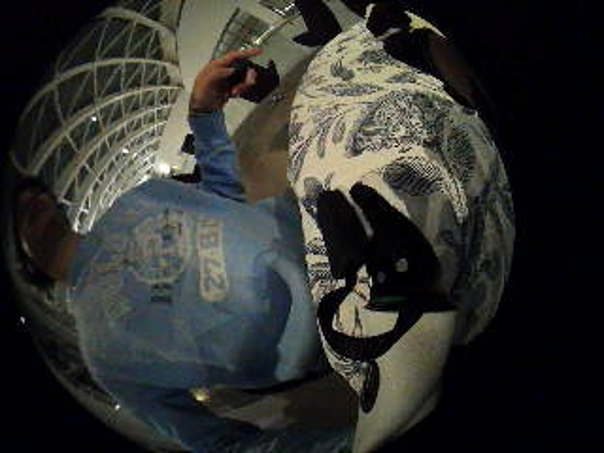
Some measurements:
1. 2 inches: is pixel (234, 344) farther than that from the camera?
yes
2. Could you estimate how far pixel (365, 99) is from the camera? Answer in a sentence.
The range from the camera to pixel (365, 99) is 4.2 inches.
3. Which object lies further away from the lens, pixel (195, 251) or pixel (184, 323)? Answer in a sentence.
Between pixel (195, 251) and pixel (184, 323), the object deeper in the scene is pixel (195, 251).
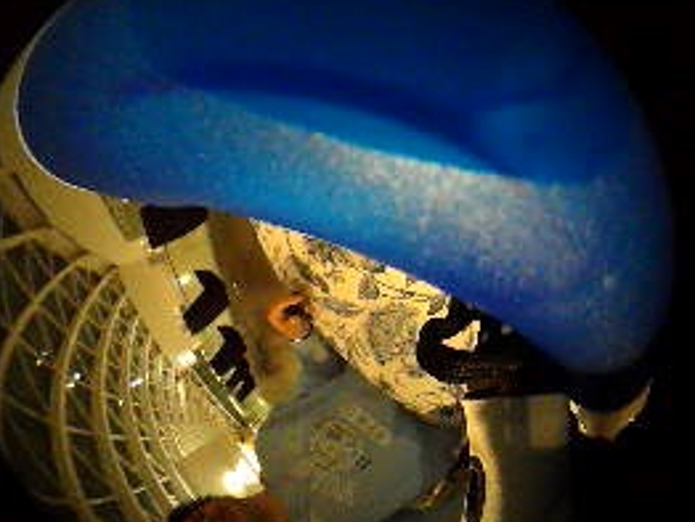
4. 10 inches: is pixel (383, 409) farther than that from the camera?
yes
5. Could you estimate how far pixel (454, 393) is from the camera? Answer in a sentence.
The range from the camera to pixel (454, 393) is 9.1 inches.
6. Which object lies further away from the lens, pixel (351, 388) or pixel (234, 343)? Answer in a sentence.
Between pixel (351, 388) and pixel (234, 343), the object deeper in the scene is pixel (234, 343).
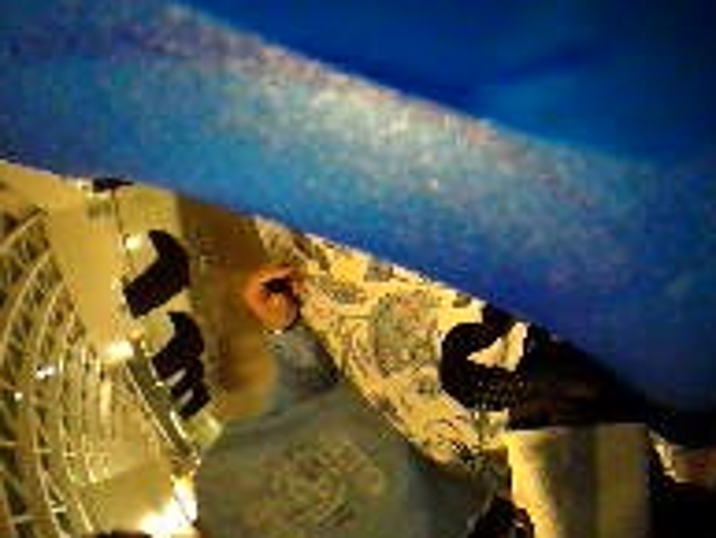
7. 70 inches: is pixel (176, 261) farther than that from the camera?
yes
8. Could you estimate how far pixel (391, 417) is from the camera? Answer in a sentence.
The range from the camera to pixel (391, 417) is 14.3 inches.
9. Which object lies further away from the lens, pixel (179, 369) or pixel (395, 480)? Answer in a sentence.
Between pixel (179, 369) and pixel (395, 480), the object deeper in the scene is pixel (179, 369).
